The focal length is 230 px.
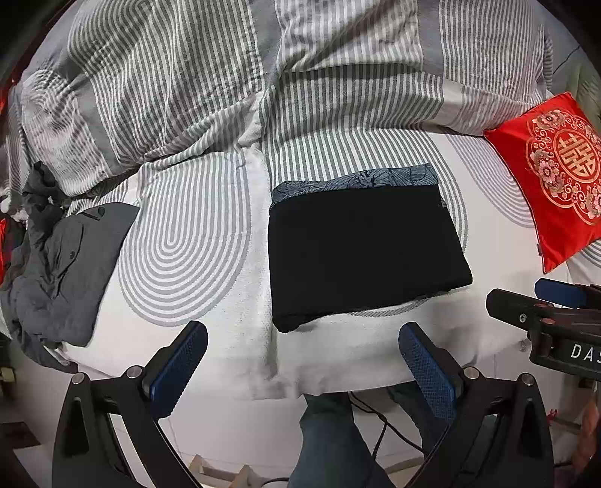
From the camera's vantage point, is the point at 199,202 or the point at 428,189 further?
the point at 199,202

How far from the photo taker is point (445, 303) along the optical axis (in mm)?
308

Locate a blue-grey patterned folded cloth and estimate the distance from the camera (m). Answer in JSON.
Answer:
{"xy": [357, 178], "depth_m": 0.307}

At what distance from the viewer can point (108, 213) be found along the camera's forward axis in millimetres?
409

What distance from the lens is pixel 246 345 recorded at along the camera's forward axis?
33.0cm

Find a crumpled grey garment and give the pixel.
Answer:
[63,270]

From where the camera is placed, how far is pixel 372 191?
0.304 meters

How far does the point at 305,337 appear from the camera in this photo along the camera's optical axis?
0.326 m

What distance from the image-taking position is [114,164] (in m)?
0.398

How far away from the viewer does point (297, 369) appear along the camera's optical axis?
1.069 feet

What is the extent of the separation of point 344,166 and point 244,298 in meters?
0.297

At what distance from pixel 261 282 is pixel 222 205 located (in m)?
0.168

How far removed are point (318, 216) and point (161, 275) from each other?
0.295 metres

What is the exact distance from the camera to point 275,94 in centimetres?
35.9

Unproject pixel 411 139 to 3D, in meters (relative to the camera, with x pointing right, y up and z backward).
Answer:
(0.245, 0.253, -0.423)

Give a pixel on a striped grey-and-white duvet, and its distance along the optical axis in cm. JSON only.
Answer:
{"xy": [225, 75], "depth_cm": 31.9}

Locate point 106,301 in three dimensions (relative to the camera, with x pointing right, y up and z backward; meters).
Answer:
(-0.408, -0.099, -0.350)

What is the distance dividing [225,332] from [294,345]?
0.109 metres

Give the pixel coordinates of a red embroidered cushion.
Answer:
(556, 172)
